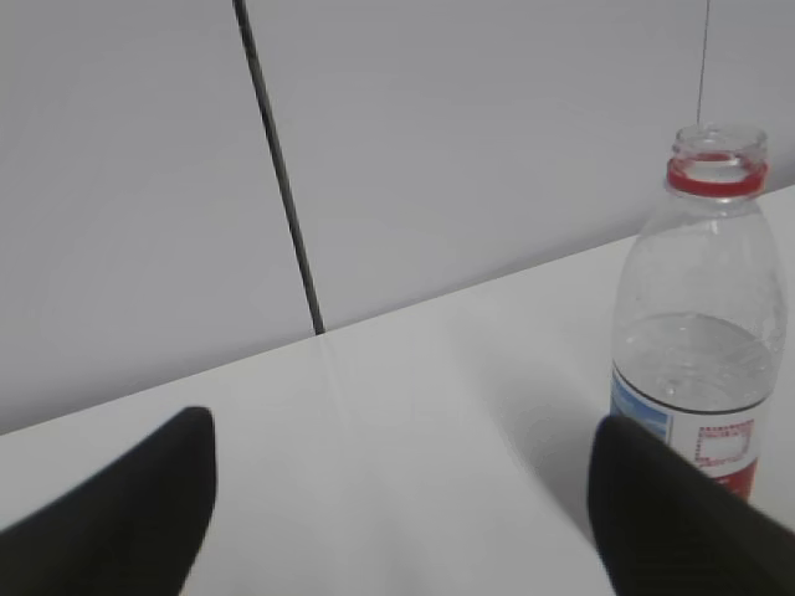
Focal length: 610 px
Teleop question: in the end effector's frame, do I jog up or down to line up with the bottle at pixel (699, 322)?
down
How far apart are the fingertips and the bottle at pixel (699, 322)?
0.174 metres
